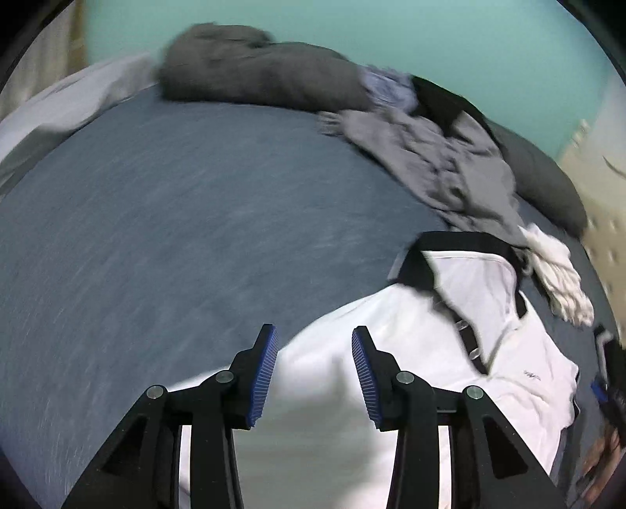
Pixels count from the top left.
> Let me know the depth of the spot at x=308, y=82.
47.8 centimeters, roughly.
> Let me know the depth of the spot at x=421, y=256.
About 26.8 centimeters from the camera.
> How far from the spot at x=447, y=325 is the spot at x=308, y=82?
60.2 centimeters
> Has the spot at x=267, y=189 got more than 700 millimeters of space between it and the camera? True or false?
False.
